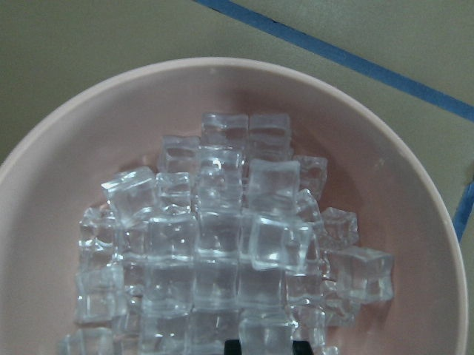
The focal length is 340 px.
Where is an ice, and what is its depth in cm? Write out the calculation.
Position in the image: (274, 181)
Edge pixels: (271, 213), (274, 162)
Span in the image = sqrt((274 - 271)^2 + (213 - 162)^2) = 51 px
Actual span ≈ 2.6 cm
Distance = focal length * actual span / span in the image = 340 * 2.6 / 51 = 17.3 cm
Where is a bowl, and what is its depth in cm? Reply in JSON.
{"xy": [106, 132], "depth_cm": 16.1}
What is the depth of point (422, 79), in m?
0.235
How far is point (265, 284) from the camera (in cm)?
17.3
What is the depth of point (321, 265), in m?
0.184
